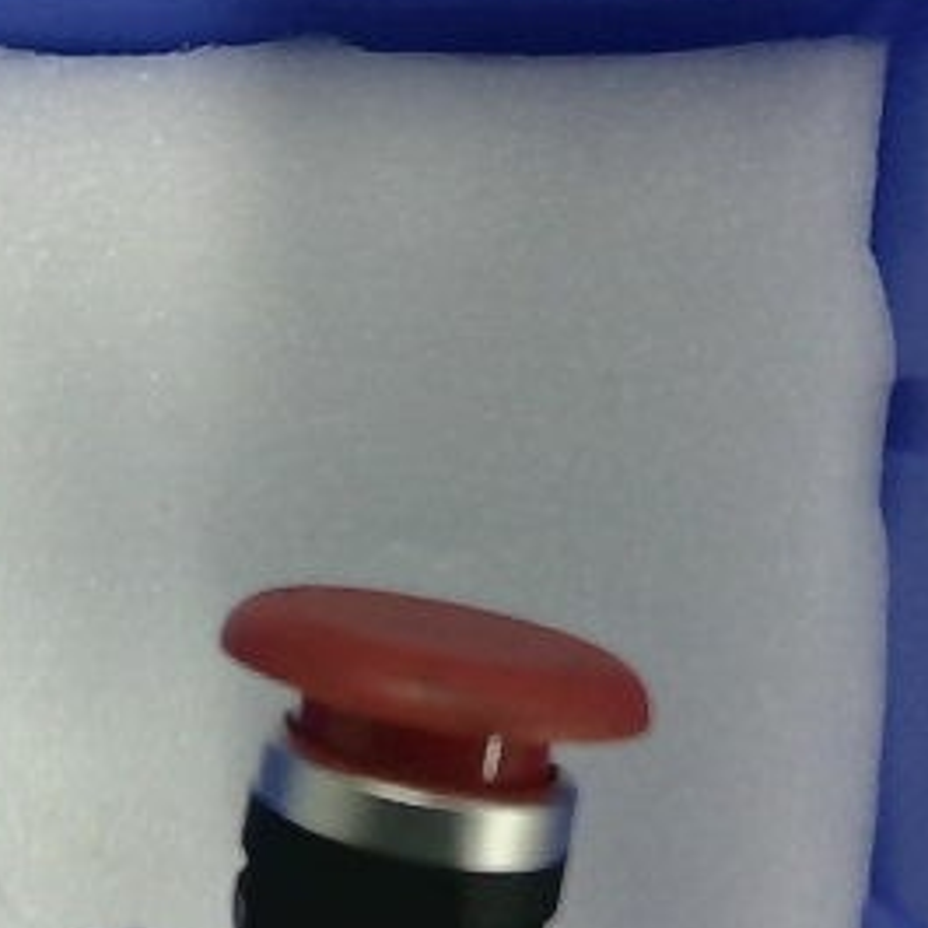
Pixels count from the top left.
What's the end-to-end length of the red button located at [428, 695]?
Around 3.8 centimetres
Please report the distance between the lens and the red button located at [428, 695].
Around 14.4 centimetres
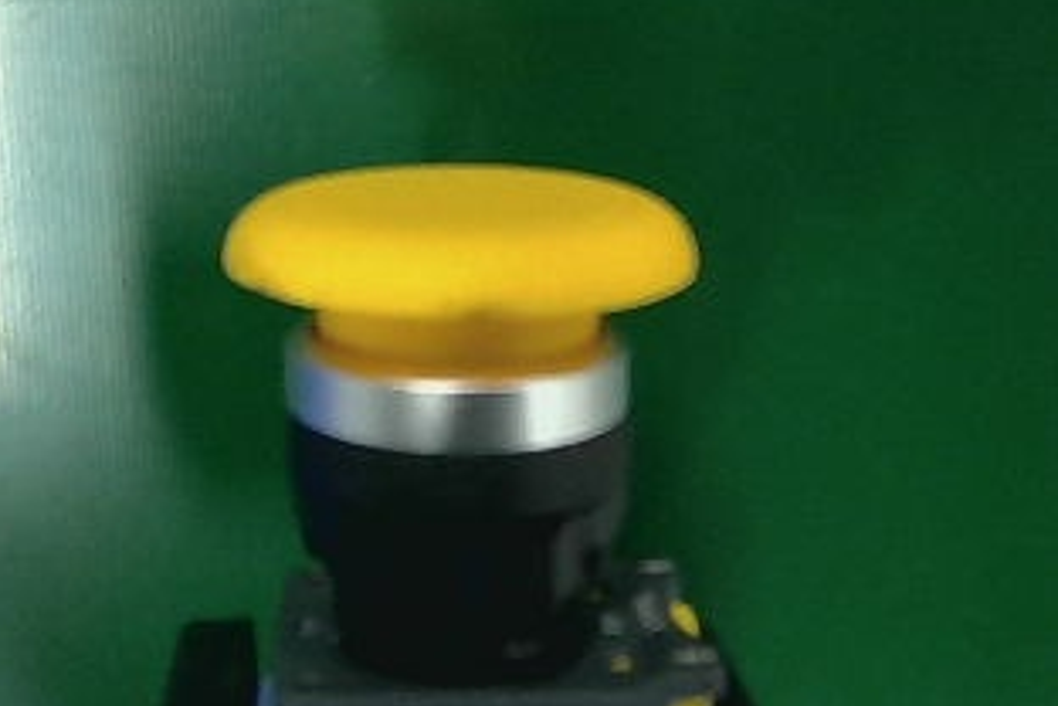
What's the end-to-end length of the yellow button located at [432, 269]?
Around 4.5 centimetres
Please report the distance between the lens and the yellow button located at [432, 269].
Around 13.8 centimetres
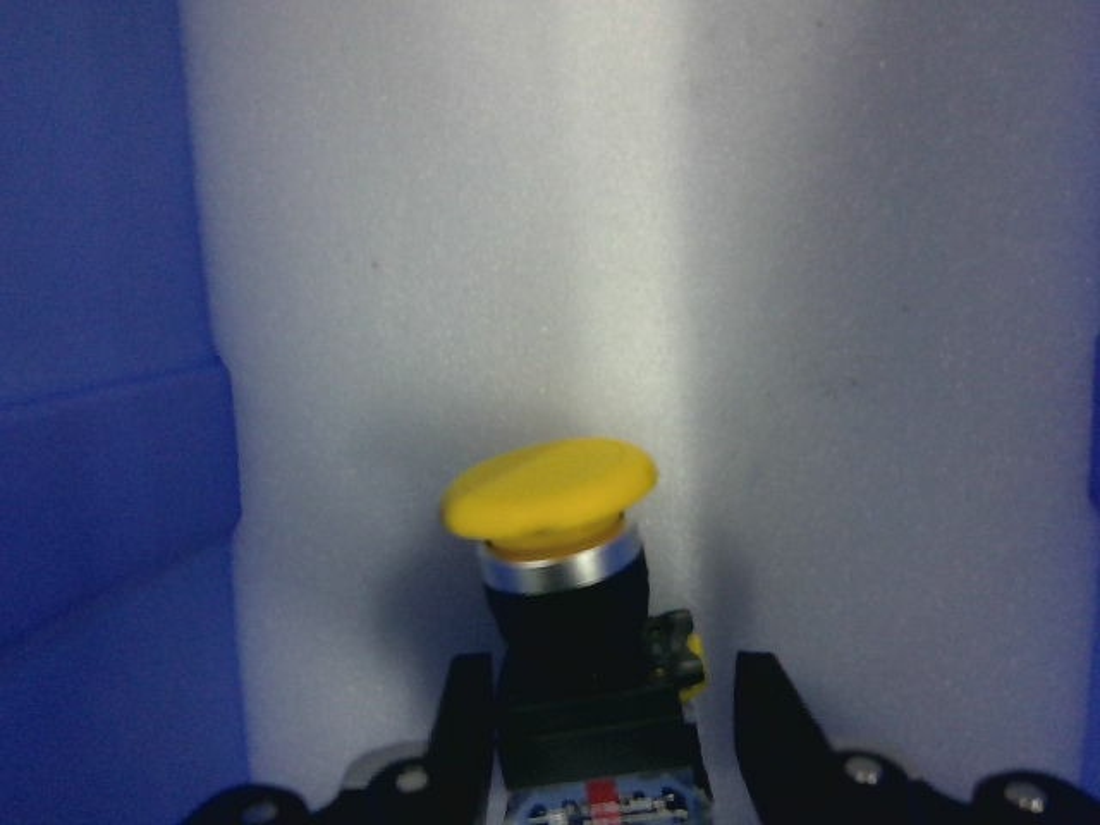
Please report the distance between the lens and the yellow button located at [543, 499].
Around 13.4 centimetres
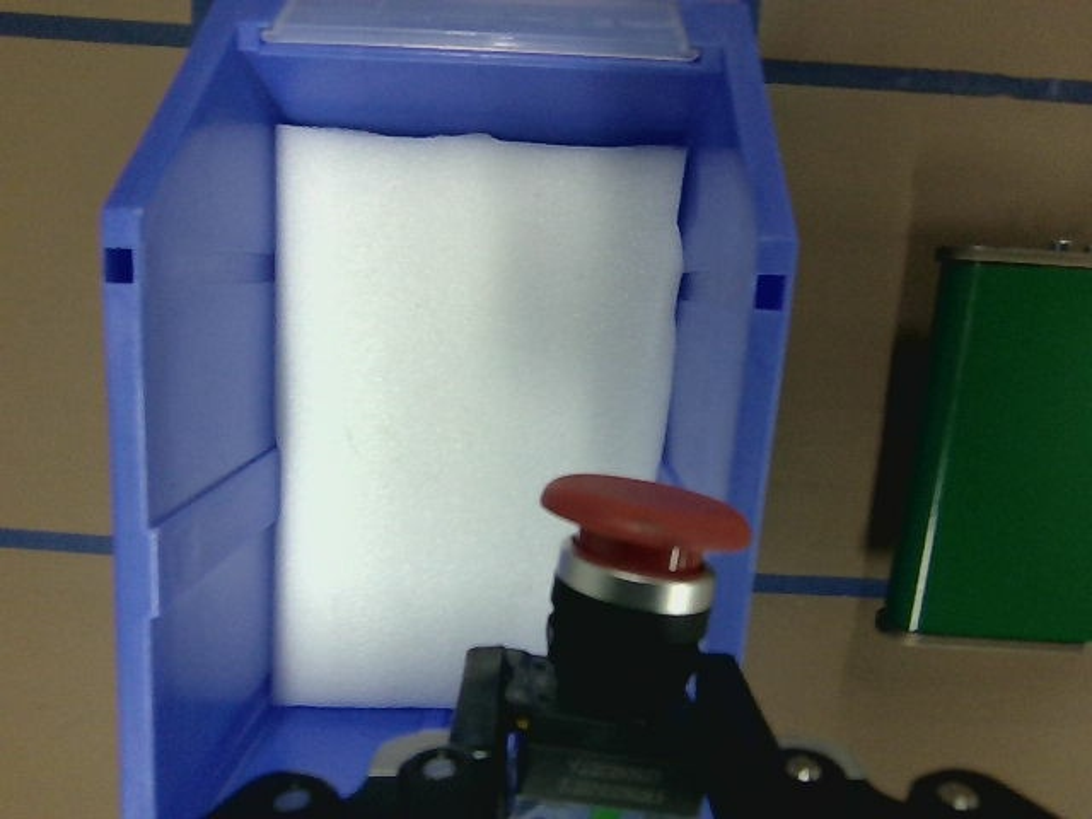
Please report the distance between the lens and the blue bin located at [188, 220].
Around 25.4 centimetres
